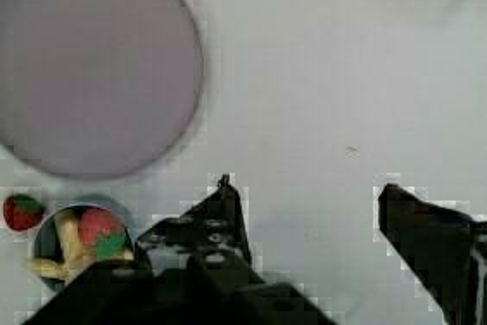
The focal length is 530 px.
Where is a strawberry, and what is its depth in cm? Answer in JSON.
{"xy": [102, 232], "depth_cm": 47.5}
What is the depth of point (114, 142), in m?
0.496
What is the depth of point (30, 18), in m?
0.493
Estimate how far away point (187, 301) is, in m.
0.103
